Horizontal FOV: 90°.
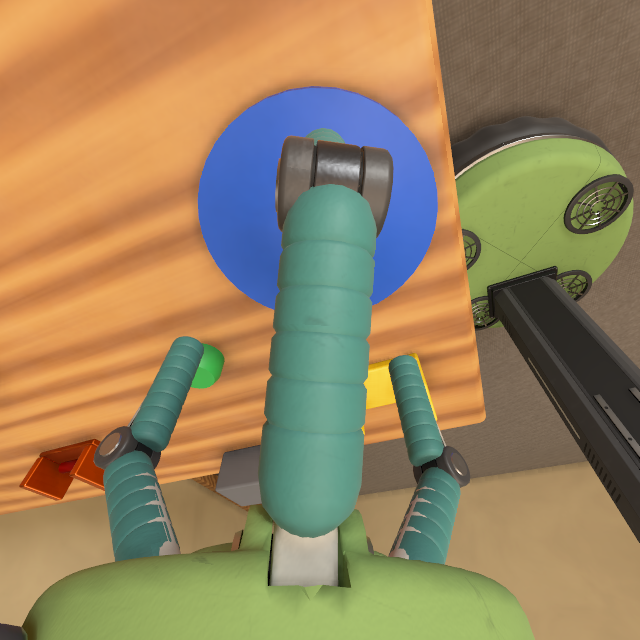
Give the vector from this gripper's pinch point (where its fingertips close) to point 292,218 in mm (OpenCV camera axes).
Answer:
(3, -8, -88)

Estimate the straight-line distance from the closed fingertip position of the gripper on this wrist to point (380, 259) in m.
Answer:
0.125

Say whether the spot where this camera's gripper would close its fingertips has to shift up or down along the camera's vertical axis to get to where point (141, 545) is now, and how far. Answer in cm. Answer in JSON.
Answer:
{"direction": "down", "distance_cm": 6.0}

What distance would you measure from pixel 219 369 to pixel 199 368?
2.0 cm

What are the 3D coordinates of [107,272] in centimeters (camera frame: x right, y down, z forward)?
(-17.4, -3.9, 25.9)

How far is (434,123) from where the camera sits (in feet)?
0.616

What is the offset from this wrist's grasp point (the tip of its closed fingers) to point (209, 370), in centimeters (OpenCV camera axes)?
(-10.0, 5.4, 17.3)

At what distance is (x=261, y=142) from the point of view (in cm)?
18.6

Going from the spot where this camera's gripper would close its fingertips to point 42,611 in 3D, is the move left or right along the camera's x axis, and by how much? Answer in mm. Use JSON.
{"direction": "left", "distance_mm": 27}

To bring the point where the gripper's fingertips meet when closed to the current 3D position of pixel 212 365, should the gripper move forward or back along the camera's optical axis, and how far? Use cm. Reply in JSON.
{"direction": "forward", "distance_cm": 17.6}

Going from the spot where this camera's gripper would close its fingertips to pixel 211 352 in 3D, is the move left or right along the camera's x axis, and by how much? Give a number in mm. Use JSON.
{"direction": "left", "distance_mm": 101}

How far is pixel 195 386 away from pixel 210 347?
4.3 cm

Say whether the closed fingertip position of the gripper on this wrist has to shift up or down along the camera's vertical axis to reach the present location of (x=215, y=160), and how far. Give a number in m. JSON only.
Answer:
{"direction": "up", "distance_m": 0.092}

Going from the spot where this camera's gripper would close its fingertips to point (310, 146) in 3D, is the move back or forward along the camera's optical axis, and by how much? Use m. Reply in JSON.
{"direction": "back", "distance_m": 0.087}

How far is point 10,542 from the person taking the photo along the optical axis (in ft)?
4.058

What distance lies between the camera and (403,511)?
2.393 meters

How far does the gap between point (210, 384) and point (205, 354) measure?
0.108 feet

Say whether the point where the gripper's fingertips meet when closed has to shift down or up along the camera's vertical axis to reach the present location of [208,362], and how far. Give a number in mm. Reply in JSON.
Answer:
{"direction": "down", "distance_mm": 47}

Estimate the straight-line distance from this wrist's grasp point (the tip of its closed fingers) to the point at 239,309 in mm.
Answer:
168

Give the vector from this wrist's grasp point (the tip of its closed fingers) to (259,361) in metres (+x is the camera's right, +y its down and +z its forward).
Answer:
(-0.057, 0.049, 0.202)
